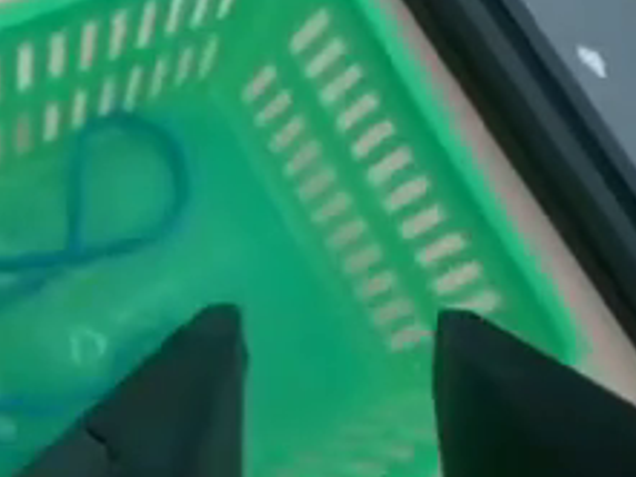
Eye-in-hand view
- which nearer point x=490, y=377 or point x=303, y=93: point x=490, y=377
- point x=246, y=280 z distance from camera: 0.226 metres
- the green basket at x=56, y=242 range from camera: 0.211 metres
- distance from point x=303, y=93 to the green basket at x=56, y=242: 0.067 metres
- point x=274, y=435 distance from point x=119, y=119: 0.083 metres
